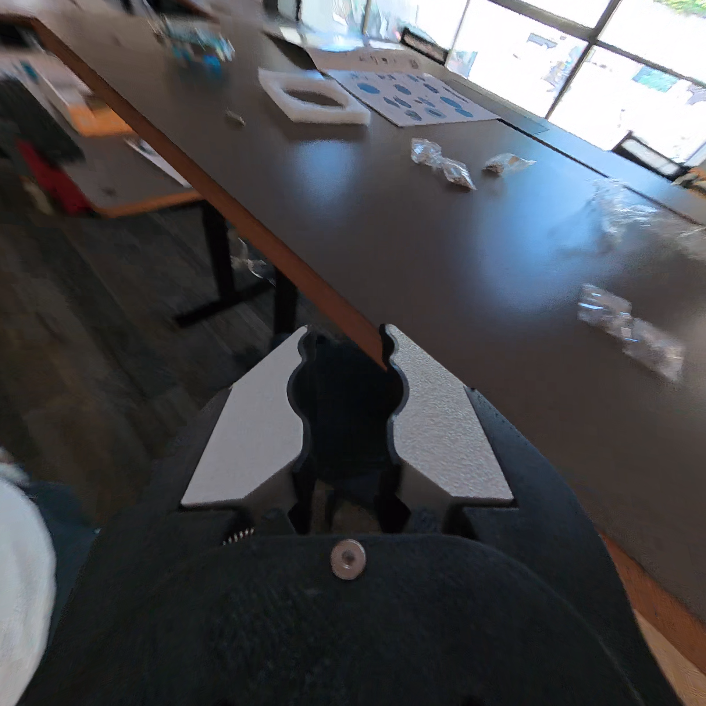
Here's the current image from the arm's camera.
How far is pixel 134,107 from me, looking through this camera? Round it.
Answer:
0.31 m
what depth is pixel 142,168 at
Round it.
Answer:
1.02 m
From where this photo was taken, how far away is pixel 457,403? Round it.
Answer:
0.09 m
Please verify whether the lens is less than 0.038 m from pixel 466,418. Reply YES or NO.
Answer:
NO
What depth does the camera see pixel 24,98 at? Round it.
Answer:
1.07 m
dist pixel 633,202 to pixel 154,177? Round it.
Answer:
1.28 m
